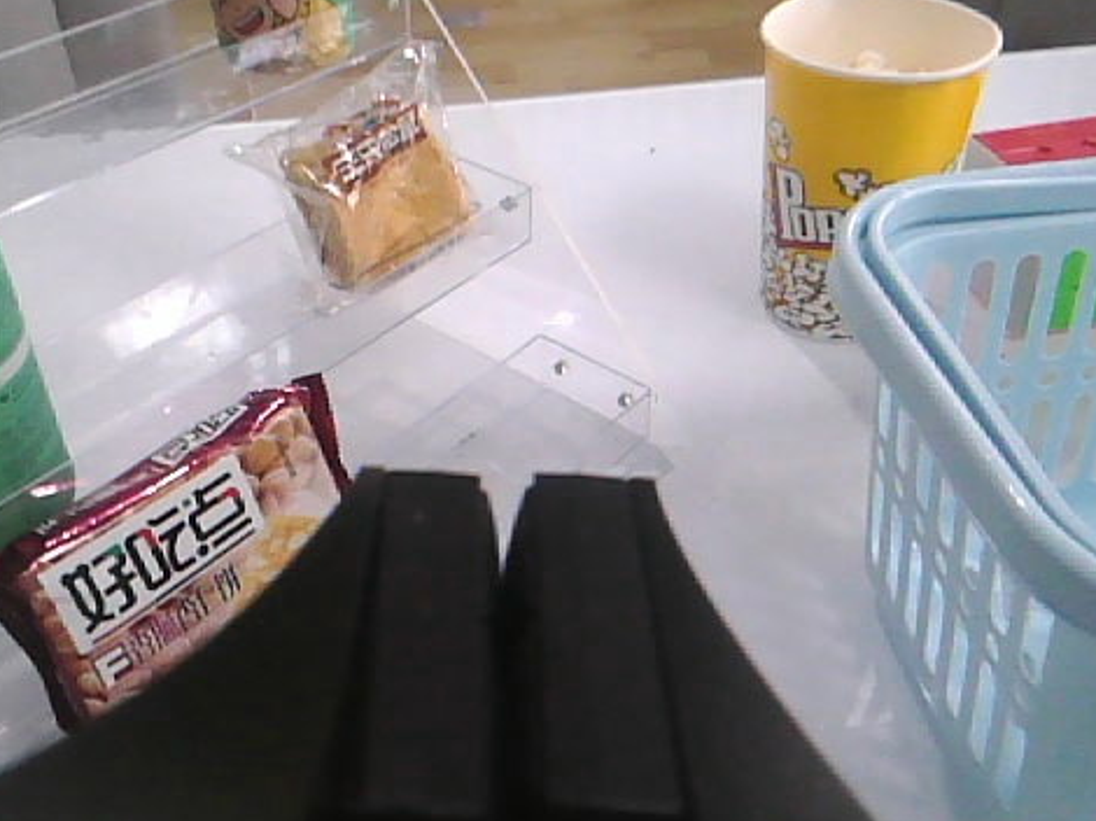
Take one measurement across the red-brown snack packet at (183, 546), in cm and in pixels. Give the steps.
Physical size ≈ 13.4 cm
Edge pixels: (25, 650), (336, 447)
Size in the image = sqrt((336 - 25)^2 + (650 - 447)^2) = 371 px
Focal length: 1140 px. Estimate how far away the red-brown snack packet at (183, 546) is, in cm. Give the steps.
Distance = focal length * physical size / size in the image = 1140 * 13.4 / 371 = 41.2 cm
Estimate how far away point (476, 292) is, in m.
0.728
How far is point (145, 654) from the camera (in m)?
0.409
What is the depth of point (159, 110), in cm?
48.4
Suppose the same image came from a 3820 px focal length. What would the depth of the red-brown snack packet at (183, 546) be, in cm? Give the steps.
Distance = focal length * physical size / size in the image = 3820 * 13.4 / 371 = 138.0 cm
